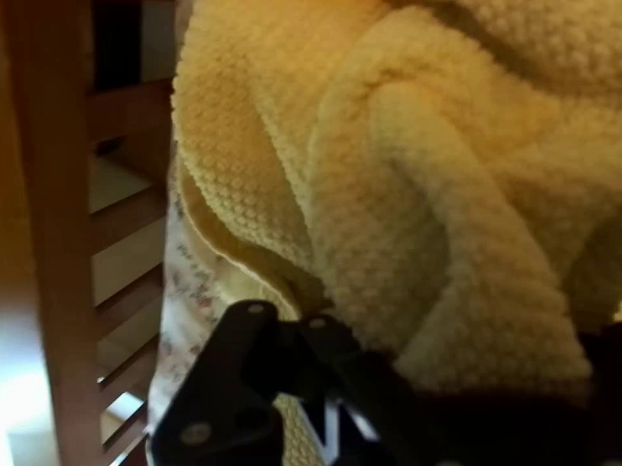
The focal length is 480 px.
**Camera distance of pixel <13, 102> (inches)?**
11.1 in.

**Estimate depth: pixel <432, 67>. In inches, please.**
3.9 in.

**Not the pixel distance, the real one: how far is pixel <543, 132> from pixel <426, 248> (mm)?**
34 mm.

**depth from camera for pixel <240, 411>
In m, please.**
0.092 m.

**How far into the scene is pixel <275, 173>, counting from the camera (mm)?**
125 mm.

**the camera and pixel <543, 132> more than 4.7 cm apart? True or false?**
True.

